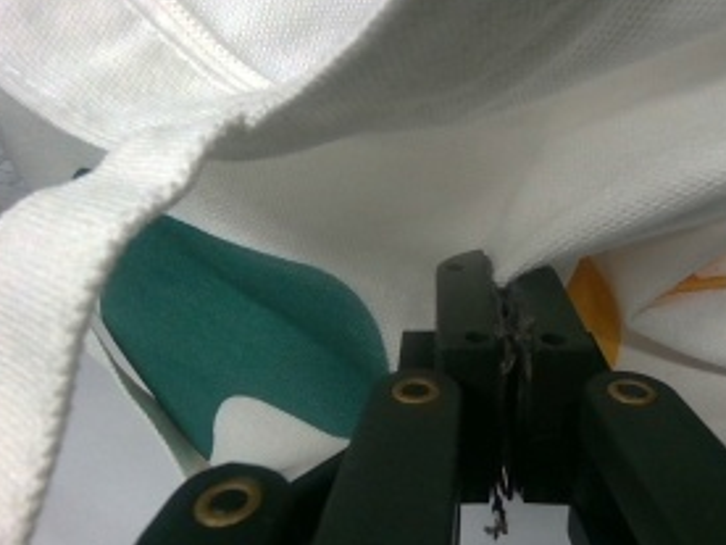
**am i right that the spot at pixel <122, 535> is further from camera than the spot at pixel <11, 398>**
yes

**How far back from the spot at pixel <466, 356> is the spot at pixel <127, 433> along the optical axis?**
~179 millimeters

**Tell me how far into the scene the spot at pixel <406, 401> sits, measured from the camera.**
~71 millimeters

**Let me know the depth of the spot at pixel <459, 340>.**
~80 millimeters

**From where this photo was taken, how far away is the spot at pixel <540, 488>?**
~79 millimeters

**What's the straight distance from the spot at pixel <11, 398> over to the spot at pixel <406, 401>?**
~52 millimeters

